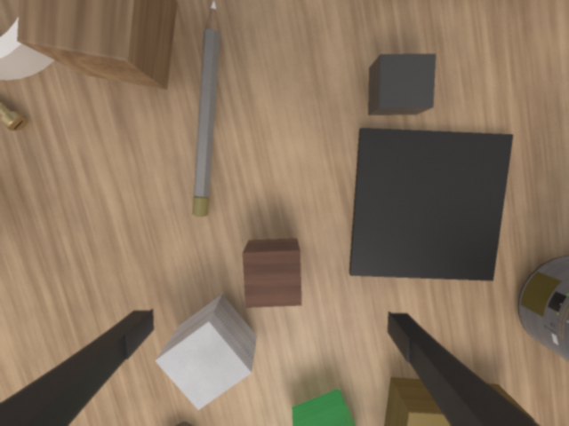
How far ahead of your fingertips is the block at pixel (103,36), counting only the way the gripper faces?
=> 1.2 in
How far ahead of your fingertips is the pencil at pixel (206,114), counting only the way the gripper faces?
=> 2.9 in
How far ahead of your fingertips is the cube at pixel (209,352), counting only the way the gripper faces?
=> 1.9 in
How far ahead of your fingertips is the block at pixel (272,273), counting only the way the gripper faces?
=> 2.1 in
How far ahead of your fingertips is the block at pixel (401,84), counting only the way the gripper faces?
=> 2.5 in
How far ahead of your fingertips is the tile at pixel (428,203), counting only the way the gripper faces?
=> 3.2 in
